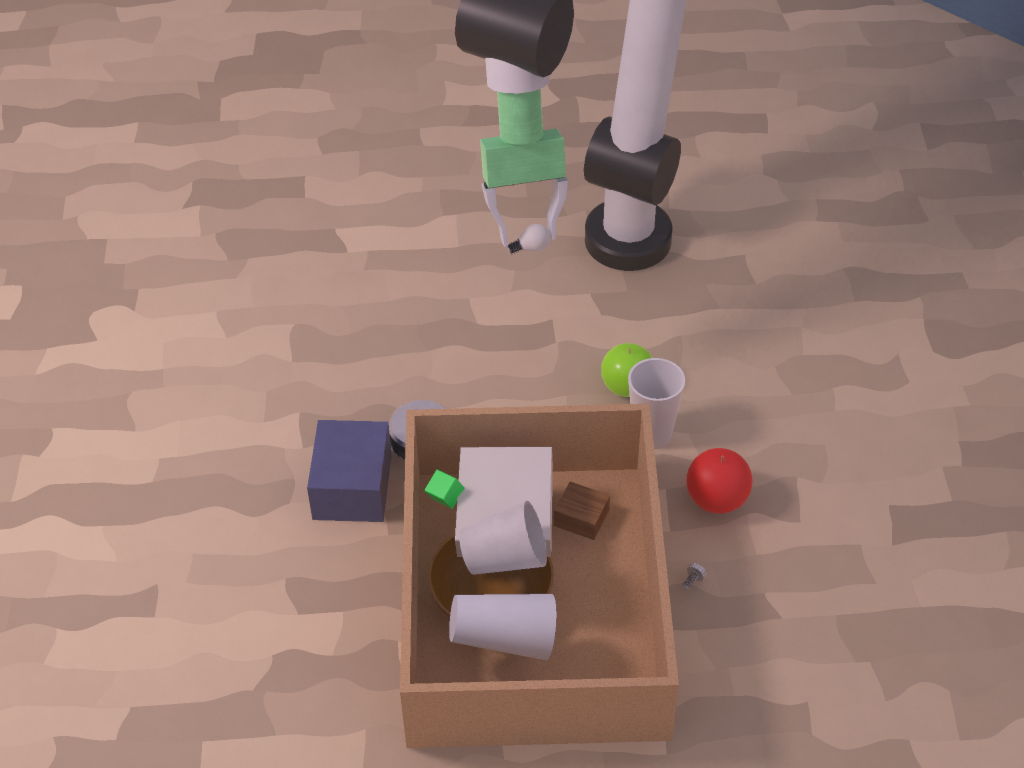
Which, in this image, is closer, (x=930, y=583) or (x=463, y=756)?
(x=463, y=756)

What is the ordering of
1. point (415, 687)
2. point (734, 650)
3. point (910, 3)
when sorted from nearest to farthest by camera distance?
point (415, 687) < point (734, 650) < point (910, 3)

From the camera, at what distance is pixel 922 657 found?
1.96 metres

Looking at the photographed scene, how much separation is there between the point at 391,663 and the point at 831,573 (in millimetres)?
545

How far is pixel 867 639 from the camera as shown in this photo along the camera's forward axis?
197.7cm

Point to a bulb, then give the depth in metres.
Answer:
(531, 239), 2.034 metres

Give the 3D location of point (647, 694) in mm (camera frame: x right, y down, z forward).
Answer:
(147, 337, 1814)

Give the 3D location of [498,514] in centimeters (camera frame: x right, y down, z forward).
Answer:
(-1.6, 15.0, 192.6)

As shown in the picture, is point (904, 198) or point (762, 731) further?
point (904, 198)

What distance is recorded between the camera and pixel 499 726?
1857 millimetres

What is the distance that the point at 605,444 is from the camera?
2107 mm

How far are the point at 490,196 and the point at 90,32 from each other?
3.576ft

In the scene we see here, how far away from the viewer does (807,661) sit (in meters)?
1.96

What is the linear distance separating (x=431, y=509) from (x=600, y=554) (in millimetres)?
222

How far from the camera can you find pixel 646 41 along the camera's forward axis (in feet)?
7.11

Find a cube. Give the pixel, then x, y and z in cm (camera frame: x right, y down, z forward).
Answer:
(444, 489), at (-8.0, 12.5, 199.0)

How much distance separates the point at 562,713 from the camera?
1839 mm

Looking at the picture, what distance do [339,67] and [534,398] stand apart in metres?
0.78

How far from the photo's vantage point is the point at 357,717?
1.92 m
